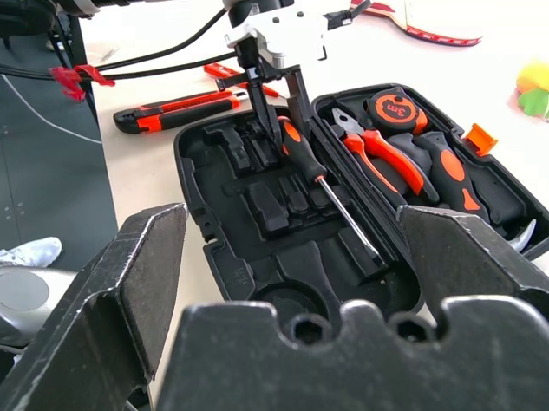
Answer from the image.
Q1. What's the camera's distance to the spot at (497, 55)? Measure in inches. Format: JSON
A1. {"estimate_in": 18.6}

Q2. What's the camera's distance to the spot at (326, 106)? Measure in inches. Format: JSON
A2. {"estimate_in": 14.3}

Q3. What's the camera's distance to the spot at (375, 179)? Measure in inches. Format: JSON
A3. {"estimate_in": 11.7}

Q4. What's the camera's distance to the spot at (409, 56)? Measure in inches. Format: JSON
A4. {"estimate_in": 18.2}

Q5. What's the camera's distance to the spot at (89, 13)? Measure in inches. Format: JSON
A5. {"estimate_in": 12.3}

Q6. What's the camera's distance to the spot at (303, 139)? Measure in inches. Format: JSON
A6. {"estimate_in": 12.4}

